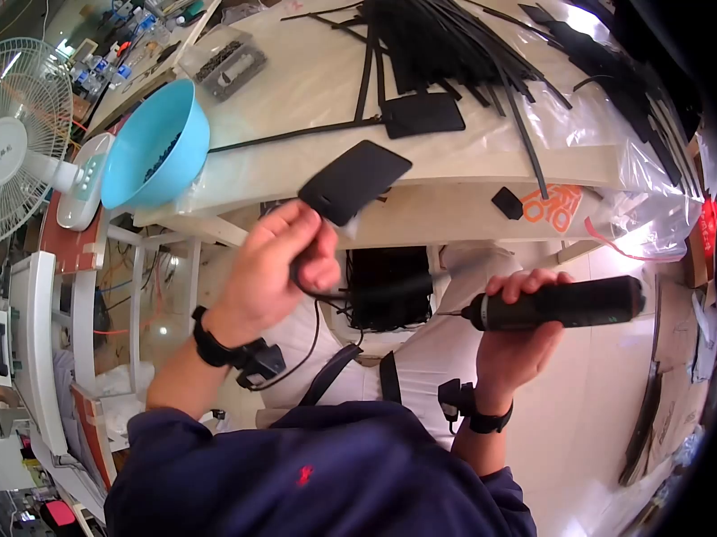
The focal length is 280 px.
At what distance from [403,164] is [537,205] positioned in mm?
555

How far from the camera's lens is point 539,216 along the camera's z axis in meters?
0.59

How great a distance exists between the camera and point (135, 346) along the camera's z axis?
0.99 meters

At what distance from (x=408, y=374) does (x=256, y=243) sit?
356 mm

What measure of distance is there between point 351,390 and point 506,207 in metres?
0.56

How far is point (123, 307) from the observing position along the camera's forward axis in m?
1.29

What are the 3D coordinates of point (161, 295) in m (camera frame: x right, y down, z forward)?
(-1.086, 0.158, 1.239)

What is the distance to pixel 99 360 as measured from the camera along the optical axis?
3.976 ft

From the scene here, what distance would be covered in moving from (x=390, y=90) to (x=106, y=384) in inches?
63.26

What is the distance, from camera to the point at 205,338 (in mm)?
236

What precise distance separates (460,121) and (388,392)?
42.8 cm

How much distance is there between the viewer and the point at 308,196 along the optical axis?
0.776 feet

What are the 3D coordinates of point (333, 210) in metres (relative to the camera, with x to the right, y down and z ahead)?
(-0.021, -0.049, 0.227)

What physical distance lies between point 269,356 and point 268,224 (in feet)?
0.43

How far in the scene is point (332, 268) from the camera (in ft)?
0.81

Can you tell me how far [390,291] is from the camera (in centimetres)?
88.5

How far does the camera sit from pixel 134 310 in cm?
101.9

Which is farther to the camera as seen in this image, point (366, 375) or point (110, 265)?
point (110, 265)

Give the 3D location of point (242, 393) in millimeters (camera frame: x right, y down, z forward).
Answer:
(-520, 592, 1105)
